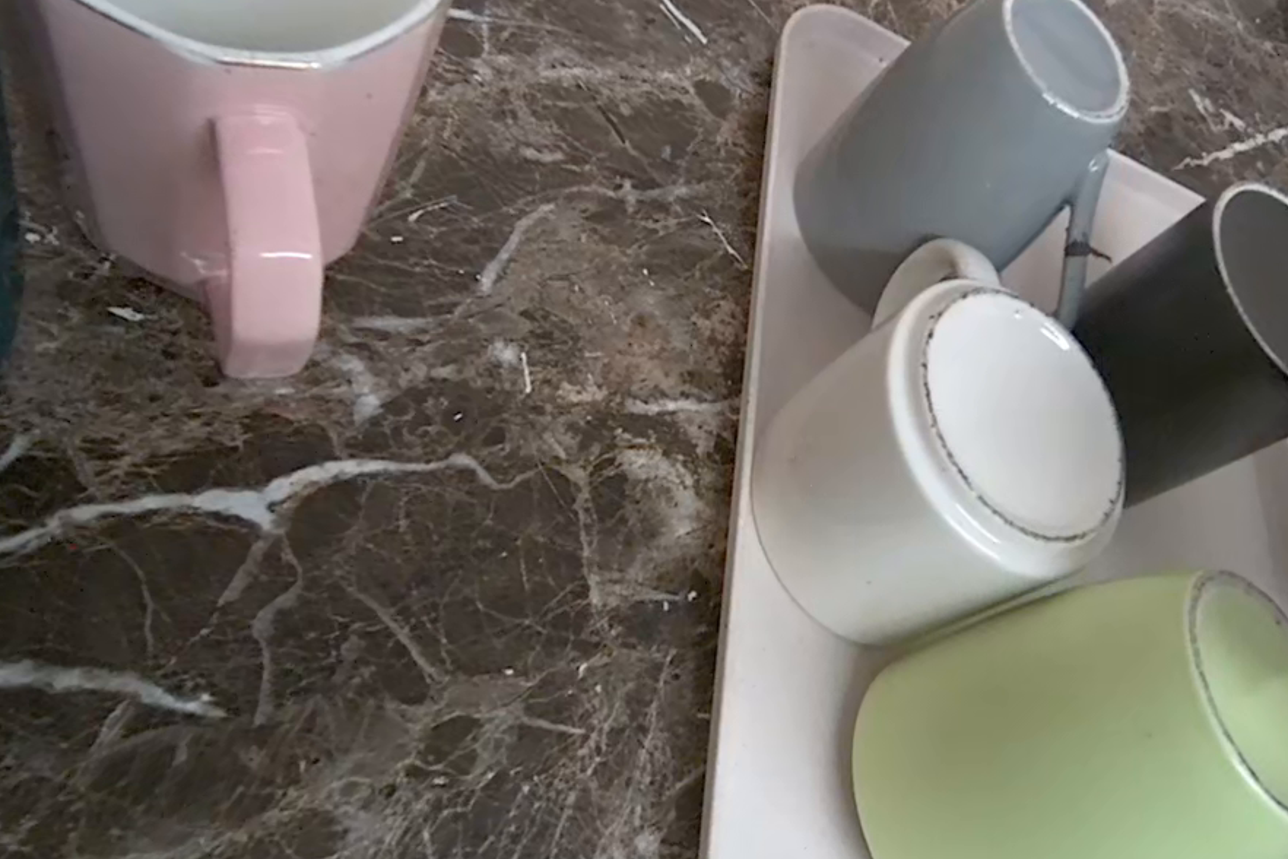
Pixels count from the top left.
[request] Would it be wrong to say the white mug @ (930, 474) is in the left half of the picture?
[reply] yes
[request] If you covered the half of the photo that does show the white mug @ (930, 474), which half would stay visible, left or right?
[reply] left
